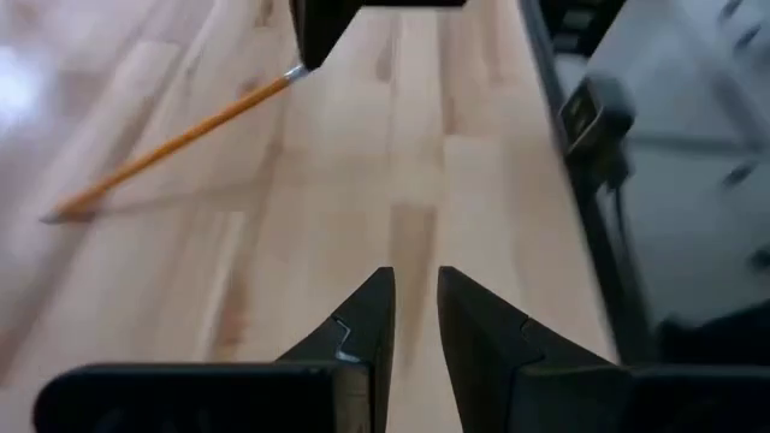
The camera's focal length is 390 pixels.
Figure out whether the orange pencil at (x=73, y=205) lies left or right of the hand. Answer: Left
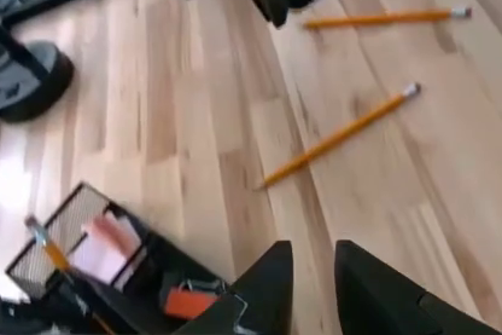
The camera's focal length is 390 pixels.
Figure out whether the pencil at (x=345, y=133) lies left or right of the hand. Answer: Right
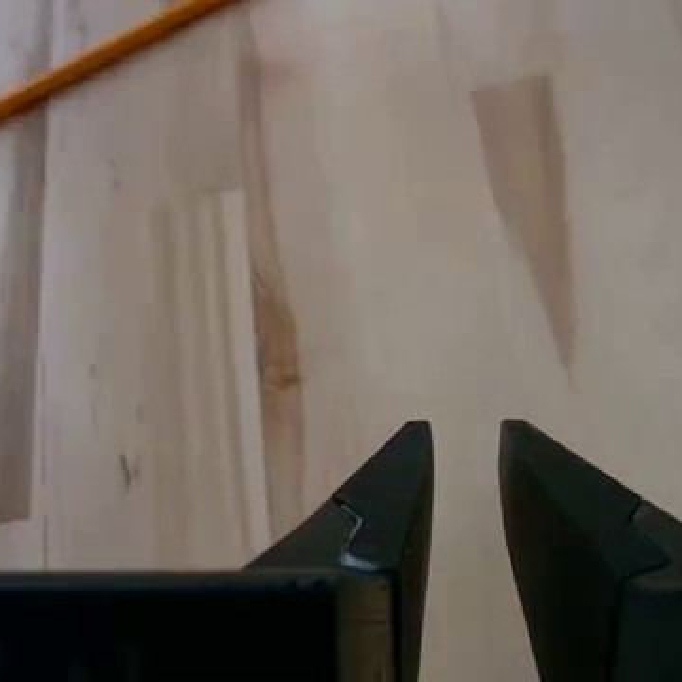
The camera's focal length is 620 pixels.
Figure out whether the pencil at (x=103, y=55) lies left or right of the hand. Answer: Left
